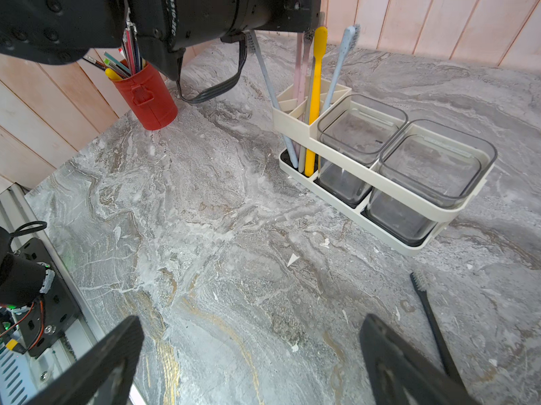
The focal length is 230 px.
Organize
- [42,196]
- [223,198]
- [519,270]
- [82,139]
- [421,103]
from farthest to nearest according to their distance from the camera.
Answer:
[82,139]
[42,196]
[421,103]
[223,198]
[519,270]

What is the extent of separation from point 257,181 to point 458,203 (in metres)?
0.26

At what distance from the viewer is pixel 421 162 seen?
242mm

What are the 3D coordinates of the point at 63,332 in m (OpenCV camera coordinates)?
(-0.299, 0.174, 0.302)

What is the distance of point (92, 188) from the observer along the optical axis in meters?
0.45

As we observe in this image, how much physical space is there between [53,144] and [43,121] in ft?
0.18

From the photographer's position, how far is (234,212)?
0.37m

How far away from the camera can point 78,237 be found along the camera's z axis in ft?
1.27

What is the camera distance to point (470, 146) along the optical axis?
0.773 ft

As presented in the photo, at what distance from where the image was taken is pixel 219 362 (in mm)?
263

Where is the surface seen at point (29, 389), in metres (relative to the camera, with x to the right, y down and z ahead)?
(-0.314, 0.228, 0.271)

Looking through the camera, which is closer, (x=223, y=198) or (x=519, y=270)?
(x=519, y=270)

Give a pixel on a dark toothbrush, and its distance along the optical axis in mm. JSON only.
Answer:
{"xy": [429, 316], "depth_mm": 258}

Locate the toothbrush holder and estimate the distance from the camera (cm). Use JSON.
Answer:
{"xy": [292, 130], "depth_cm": 30.2}

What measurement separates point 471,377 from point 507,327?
6.3 cm

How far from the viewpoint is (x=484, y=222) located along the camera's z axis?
0.31 meters

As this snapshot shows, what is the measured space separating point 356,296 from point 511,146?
1.022ft

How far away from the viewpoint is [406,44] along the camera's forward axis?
20.57 inches

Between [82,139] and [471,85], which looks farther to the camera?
[82,139]
